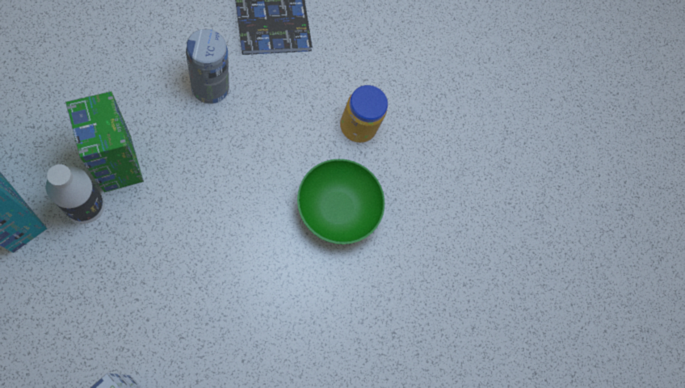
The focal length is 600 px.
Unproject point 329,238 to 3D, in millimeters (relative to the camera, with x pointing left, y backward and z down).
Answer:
(22, -980, 72)

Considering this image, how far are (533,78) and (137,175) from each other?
75.8 centimetres

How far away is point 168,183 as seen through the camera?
3.235 feet

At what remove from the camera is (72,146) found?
978 mm

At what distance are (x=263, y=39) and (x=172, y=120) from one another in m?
0.221

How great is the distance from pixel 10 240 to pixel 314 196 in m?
0.465

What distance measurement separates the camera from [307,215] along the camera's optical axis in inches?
38.97

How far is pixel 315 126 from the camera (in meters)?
1.060

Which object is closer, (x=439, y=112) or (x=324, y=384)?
(x=324, y=384)

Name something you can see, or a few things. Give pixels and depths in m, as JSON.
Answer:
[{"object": "jar", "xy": [363, 113], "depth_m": 0.972}, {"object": "box", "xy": [104, 141], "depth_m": 0.826}, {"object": "bottle", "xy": [74, 193], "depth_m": 0.840}]

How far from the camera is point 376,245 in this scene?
101.2 centimetres

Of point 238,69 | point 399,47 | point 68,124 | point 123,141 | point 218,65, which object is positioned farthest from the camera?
point 399,47

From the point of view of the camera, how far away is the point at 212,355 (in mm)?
916

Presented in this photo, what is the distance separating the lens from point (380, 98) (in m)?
0.985

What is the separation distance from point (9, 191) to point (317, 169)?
45.4cm

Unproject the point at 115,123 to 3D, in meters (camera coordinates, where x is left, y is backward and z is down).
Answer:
(0.319, -0.837, -0.099)

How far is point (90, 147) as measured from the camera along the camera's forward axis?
821mm

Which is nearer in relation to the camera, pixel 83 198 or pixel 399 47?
pixel 83 198
